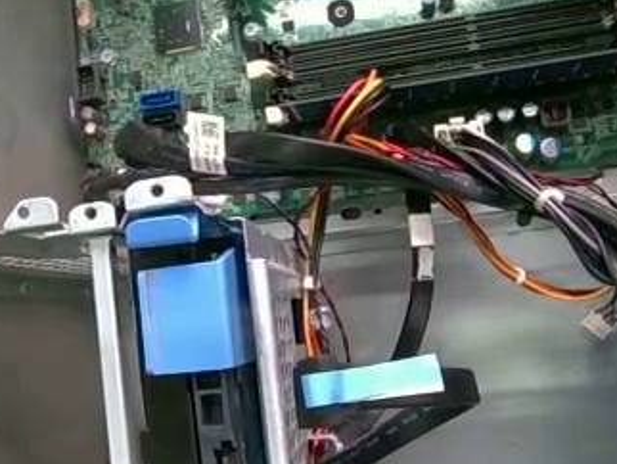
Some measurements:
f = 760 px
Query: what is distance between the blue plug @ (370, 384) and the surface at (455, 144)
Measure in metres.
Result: About 0.148 m.
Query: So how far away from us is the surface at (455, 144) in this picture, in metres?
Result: About 0.282 m.
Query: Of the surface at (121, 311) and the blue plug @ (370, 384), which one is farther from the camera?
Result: The surface at (121, 311).
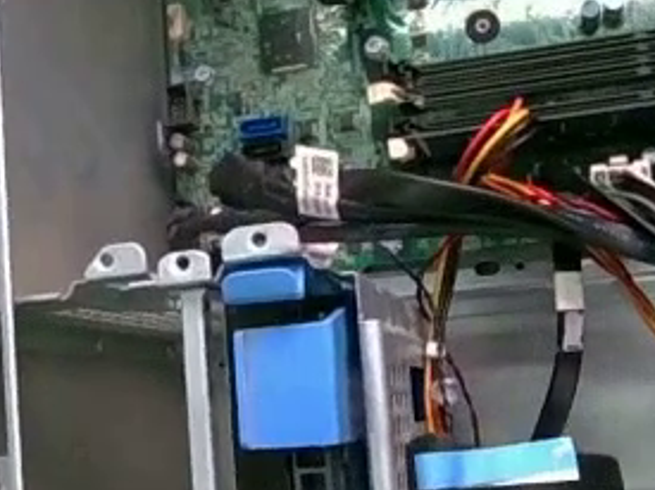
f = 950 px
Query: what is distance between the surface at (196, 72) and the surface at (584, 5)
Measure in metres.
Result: About 0.142 m.
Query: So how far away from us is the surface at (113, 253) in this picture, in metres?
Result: About 0.211 m.
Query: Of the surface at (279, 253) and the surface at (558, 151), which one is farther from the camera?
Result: The surface at (558, 151).
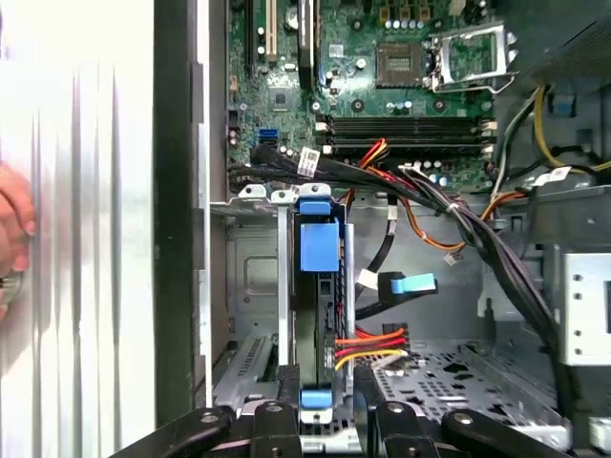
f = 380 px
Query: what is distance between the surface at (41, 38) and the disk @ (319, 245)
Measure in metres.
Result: About 0.366 m.
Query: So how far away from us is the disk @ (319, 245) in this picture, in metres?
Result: About 0.207 m.
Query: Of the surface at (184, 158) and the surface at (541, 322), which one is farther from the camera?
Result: The surface at (541, 322).
